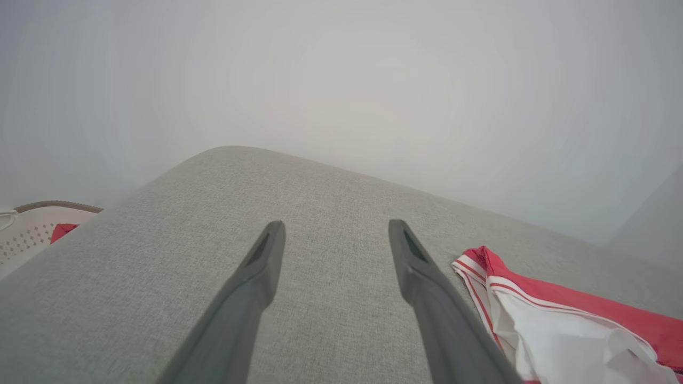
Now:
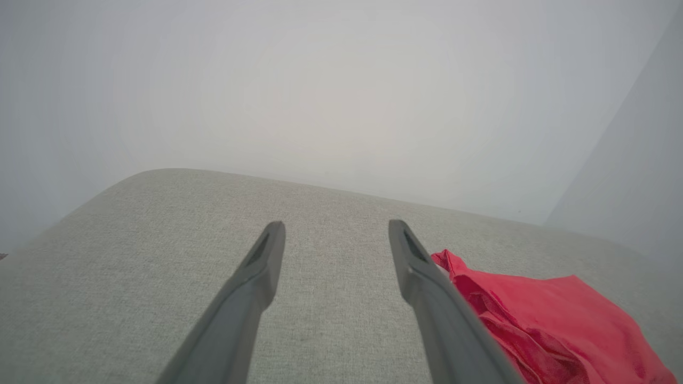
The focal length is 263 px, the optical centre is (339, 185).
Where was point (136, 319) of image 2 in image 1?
[230, 274]
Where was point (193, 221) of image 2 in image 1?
[272, 195]
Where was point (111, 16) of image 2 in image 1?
out of view
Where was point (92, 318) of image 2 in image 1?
[193, 267]
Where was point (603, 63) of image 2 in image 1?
out of view
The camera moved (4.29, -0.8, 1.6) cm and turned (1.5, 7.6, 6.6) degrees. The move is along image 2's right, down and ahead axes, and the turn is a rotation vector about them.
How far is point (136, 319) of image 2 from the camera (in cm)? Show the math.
Same point in image 1: (230, 274)
Lens distortion: too large to triangulate
Estimated depth ≈ 19.7 cm
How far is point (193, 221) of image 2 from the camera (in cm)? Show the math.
Same point in image 1: (272, 195)
Lens distortion: small
Without the rotation = (272, 195) rotated by (-1.5, -7.6, -6.6) degrees = (235, 213)
Parallax in x = 235 - 193 = 42 px
Pixels from centre = 235 - 339 = -104 px
Depth = (focal length * move right - pixels from centre * move ahead) / parallax = (263 * 4.29 - (-104) * 1.6) / 42 = (1128.27 - (-166.4)) / 42 = 1294.67 / 42 = 30.8 cm
